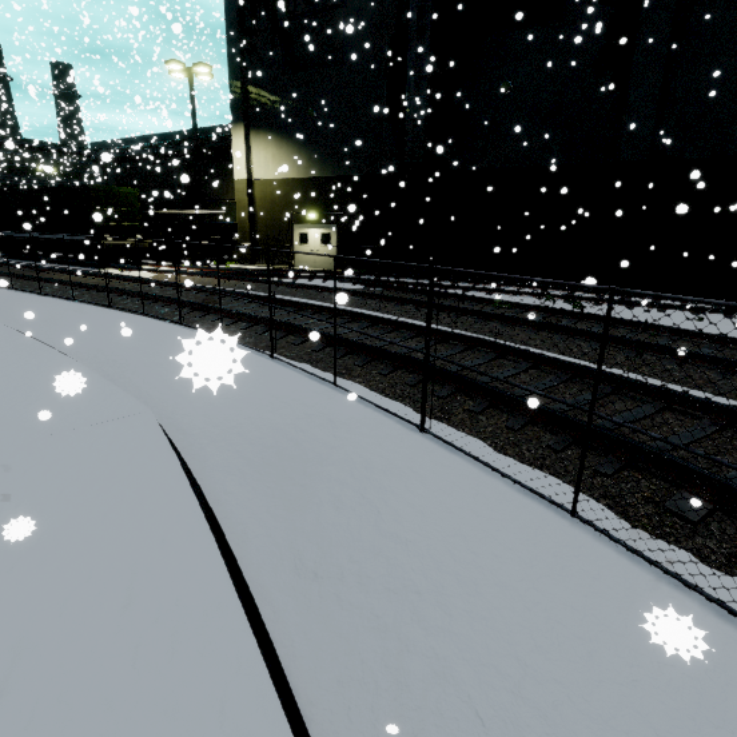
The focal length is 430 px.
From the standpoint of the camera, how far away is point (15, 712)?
7.10ft

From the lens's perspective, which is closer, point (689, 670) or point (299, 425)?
point (689, 670)

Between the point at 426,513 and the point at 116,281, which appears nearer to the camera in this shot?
the point at 426,513

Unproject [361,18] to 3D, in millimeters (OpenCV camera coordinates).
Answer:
(-370, -16720, 19514)

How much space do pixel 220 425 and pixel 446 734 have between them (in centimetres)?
429

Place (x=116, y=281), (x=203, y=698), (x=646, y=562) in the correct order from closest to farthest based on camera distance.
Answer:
(x=203, y=698)
(x=646, y=562)
(x=116, y=281)

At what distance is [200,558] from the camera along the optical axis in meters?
3.16

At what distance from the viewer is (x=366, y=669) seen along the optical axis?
112 inches

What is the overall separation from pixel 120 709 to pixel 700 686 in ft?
10.4

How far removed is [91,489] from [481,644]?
3.47 meters

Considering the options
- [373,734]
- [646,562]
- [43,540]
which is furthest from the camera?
[646,562]

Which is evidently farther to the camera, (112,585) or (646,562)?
(646,562)

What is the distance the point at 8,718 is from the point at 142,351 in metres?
7.33

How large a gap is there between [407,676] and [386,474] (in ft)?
6.66

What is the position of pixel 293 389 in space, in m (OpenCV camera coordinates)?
(-1.22, 0.32, 6.84)

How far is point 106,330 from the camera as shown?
10205 mm

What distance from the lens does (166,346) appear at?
8962mm

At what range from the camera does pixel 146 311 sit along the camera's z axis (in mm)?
12023

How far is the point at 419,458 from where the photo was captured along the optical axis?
4.92m

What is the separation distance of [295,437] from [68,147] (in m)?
91.5

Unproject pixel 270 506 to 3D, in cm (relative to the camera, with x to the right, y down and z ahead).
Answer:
(-103, 144, 453)

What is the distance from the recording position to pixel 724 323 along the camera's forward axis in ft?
40.6

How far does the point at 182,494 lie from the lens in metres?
3.86
